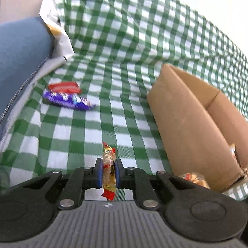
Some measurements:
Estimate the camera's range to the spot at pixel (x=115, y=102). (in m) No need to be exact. Somewhere near 0.37 m.
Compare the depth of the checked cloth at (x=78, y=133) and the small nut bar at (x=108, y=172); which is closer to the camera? It's the small nut bar.
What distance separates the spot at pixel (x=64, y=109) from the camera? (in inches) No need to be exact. Estimated at 11 in.
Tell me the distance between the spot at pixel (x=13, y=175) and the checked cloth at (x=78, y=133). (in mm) They're about 142 mm apart.
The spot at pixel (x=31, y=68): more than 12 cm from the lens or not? yes
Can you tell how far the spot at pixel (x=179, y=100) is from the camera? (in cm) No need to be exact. 29 cm or so.
